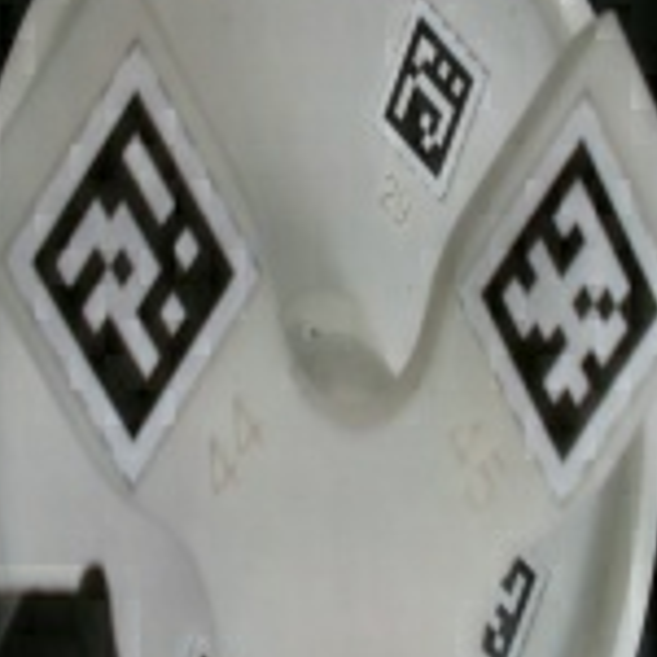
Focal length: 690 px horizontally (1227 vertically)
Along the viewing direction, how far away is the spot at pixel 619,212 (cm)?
10.2 cm
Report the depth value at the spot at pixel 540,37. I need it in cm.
20.5 cm
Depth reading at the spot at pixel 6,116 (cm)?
18.6 cm
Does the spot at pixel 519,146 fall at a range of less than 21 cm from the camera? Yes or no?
Yes
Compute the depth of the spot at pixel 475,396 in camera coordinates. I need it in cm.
10.3 cm
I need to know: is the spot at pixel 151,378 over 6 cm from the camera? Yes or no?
Yes
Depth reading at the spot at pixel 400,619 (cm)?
10.4 cm
